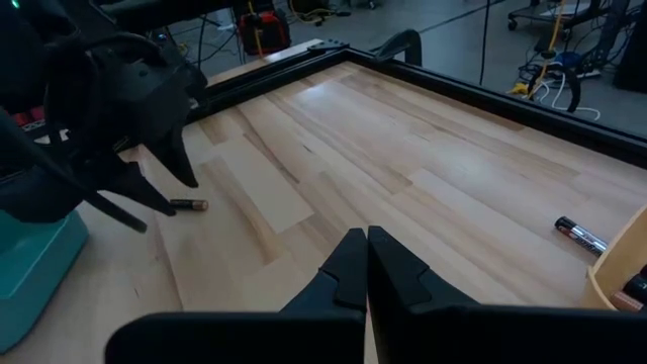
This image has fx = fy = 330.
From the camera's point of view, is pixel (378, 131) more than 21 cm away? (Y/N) Y
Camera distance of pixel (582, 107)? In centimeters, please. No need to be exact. 180
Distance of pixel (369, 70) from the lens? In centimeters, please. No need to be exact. 56
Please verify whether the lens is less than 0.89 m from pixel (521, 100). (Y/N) Y
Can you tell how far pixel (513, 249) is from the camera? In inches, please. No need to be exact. 10
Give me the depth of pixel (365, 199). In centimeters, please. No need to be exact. 31
